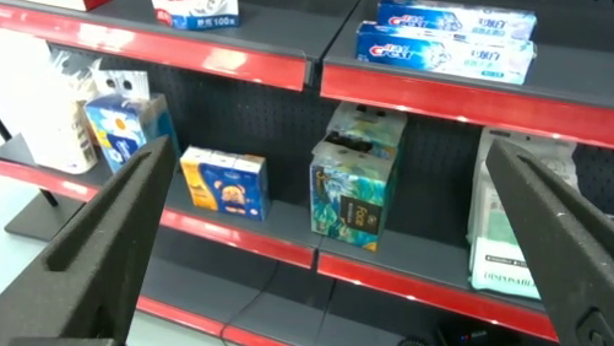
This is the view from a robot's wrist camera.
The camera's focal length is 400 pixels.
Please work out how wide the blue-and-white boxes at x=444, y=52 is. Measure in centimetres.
I'd estimate 4.6 centimetres.
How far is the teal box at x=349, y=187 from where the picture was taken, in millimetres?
It's 669 millimetres away.
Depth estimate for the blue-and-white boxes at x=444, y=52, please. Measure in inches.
It's roughly 18.4 inches from the lens.
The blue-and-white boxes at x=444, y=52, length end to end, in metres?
Roughly 0.196 metres at its longest.
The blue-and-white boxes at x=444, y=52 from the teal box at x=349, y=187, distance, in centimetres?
I'd say 27.6 centimetres.
